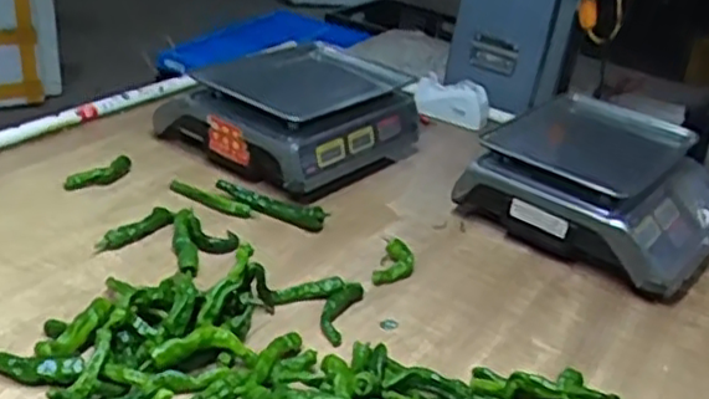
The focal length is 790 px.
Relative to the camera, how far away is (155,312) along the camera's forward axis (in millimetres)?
873

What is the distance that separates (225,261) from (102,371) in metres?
0.261

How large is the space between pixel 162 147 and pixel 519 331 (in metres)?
0.685

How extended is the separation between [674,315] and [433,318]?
32.8 cm

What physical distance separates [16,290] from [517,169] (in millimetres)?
704

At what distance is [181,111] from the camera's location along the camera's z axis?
1.298m

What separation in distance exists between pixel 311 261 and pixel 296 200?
0.453ft

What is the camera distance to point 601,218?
111.3 centimetres

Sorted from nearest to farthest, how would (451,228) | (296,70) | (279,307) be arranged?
1. (279,307)
2. (451,228)
3. (296,70)

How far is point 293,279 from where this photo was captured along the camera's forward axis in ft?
3.436

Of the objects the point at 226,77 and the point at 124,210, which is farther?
the point at 226,77

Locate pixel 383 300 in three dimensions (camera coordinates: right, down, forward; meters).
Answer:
(0.037, 0.130, 1.021)

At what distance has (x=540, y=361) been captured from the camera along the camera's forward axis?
95.4 centimetres

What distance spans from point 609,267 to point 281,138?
1.679 feet

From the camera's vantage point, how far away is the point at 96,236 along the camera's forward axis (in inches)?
40.94

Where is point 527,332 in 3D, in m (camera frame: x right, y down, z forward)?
(0.213, 0.164, 0.975)

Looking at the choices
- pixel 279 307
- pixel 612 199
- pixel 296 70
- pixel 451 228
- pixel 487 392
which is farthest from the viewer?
pixel 296 70

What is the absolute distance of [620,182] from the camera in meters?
1.504

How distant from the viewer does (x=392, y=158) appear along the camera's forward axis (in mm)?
1420

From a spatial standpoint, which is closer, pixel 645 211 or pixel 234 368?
pixel 234 368

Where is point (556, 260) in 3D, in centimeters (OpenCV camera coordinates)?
(29.5, 8.9, 115.5)

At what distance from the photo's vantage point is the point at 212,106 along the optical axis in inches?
49.66

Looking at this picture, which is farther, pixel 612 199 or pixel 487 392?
pixel 612 199
